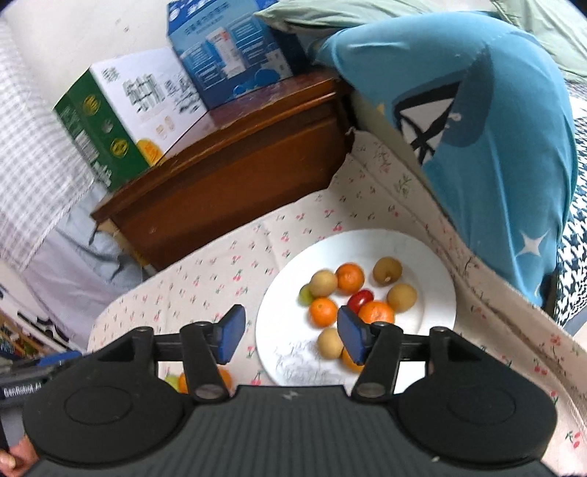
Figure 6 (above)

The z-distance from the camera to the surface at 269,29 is 396 millimeters.
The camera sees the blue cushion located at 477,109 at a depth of 104 millimeters.
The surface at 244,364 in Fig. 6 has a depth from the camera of 272 millimeters.
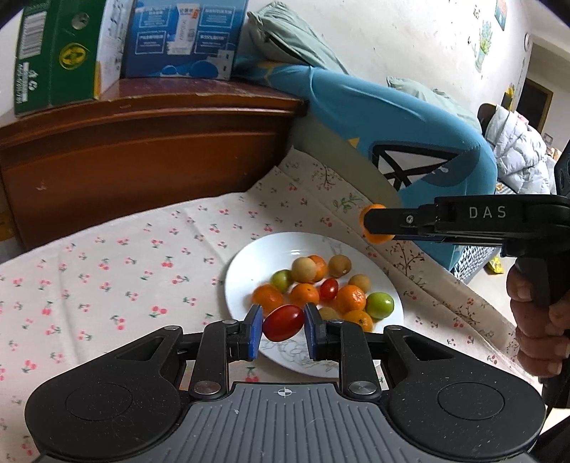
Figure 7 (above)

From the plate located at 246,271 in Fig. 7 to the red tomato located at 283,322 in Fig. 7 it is 154 millimeters.
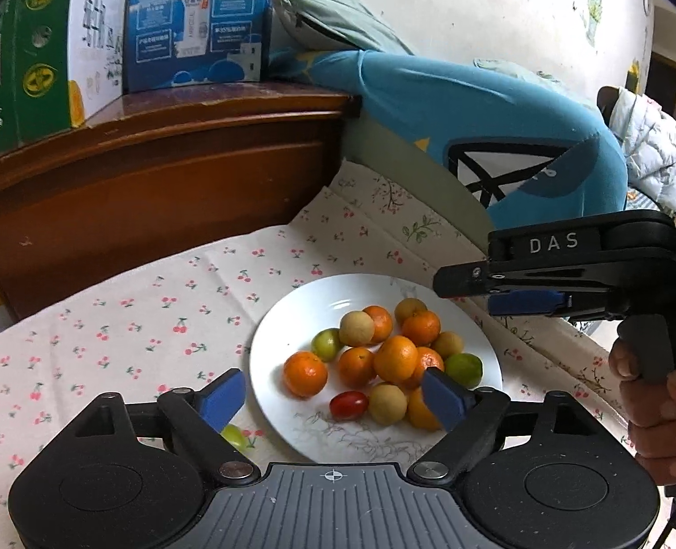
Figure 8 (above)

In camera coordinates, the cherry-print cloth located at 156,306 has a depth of 276 millimeters.
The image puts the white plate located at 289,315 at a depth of 281 millimeters.
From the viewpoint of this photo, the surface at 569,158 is 183 millimeters away.
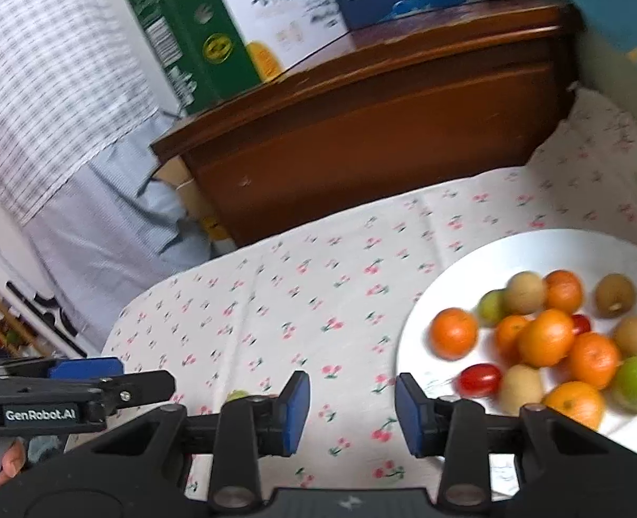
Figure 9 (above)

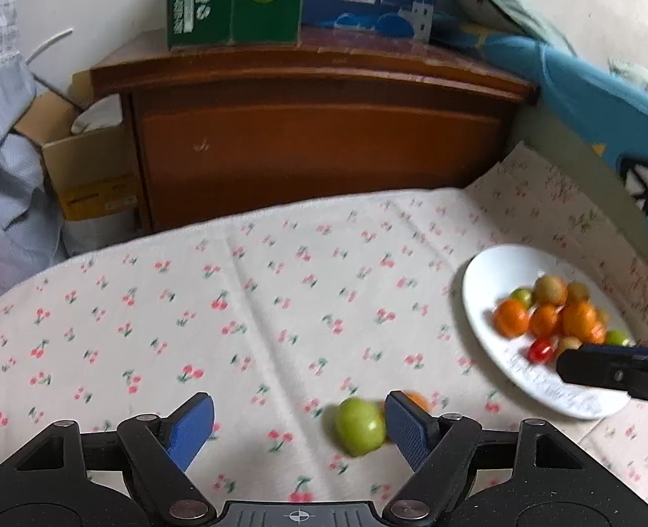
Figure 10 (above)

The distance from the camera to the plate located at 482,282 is 326 millimeters.
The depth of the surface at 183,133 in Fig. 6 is 472 millimeters.
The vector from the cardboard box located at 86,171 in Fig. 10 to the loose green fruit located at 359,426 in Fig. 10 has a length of 460 millimeters.
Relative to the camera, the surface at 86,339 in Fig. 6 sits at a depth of 604 millimeters.
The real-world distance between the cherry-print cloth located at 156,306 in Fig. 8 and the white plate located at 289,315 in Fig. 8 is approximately 128 millimeters.
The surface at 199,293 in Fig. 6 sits 377 millimeters from the camera.
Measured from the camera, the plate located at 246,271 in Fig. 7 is 289 millimeters away.
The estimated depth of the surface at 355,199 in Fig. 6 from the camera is 372 millimeters.
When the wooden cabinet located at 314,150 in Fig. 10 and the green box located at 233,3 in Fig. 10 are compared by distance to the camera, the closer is the green box.
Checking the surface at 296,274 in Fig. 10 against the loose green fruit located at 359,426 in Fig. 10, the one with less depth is the loose green fruit located at 359,426 in Fig. 10.
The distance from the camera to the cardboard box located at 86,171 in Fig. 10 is 424 millimeters.
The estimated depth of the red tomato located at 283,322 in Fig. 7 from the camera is 142 millimeters.
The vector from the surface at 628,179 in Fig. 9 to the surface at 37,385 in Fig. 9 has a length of 403 millimeters.
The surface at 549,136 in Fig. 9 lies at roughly 338 millimeters from the camera.
